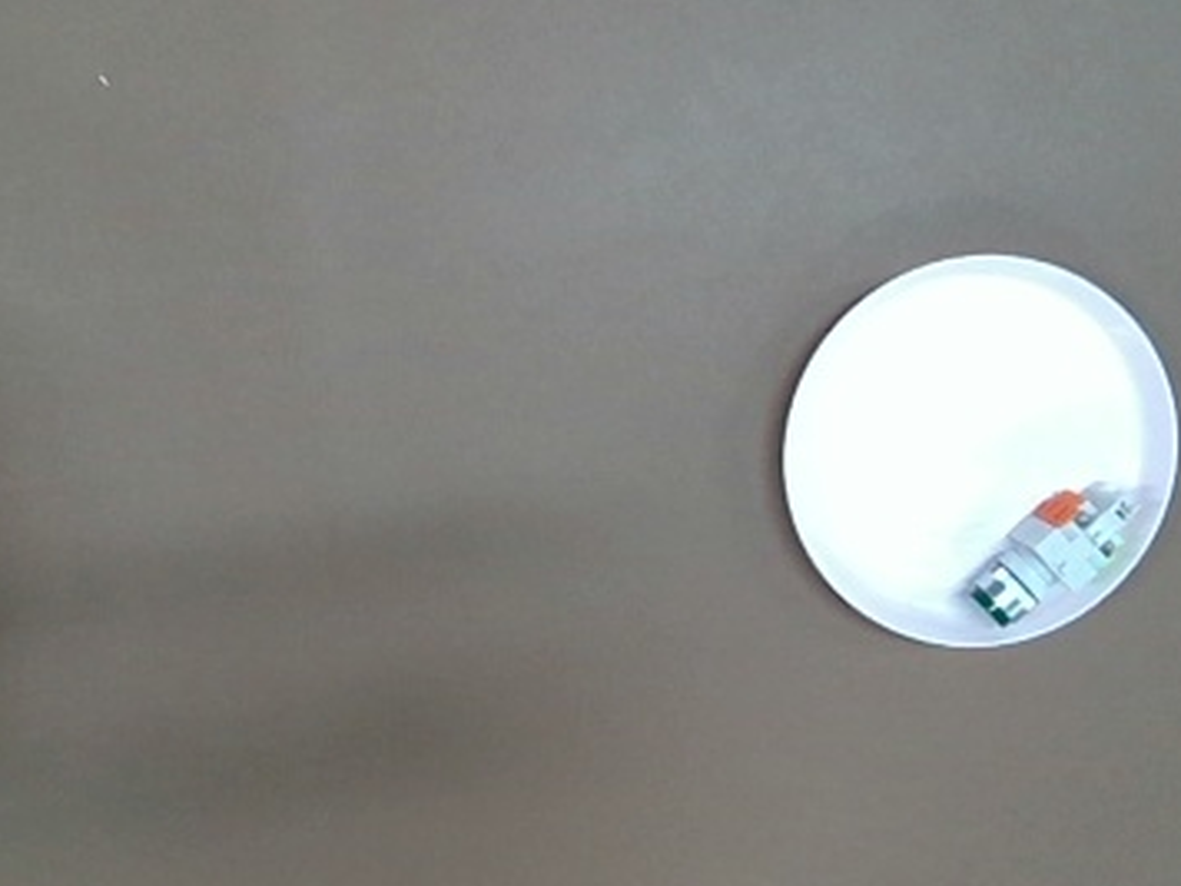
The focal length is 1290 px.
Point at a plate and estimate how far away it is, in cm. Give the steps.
Location: (986, 383)
Endpoints: (784, 451), (1176, 451)
Span in pixels = 1176 − 784 = 392 px
Actual span ≈ 18.5 cm
Depth = focal length × actual span ÷ span in pixels = 1290 × 18.5 ÷ 392 = 60.9 cm
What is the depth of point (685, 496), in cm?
62.2
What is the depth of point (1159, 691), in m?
0.635
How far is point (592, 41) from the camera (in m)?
0.589
